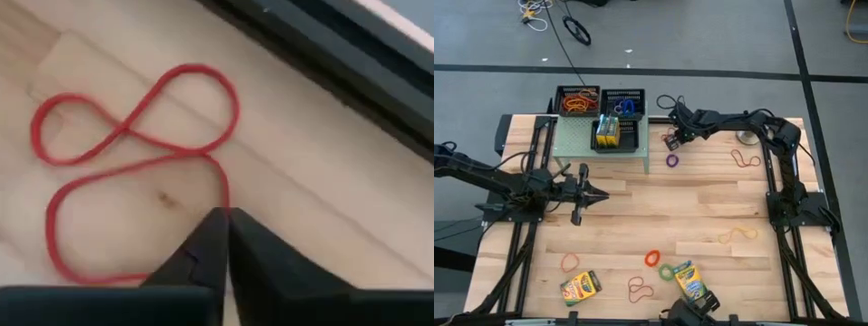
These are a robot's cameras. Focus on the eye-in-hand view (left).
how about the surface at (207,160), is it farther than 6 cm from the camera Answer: yep
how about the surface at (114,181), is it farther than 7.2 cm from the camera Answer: yep
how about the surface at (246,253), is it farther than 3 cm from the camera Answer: yep
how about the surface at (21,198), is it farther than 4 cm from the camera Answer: yep
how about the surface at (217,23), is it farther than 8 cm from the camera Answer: yep
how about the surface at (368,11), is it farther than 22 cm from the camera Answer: nope
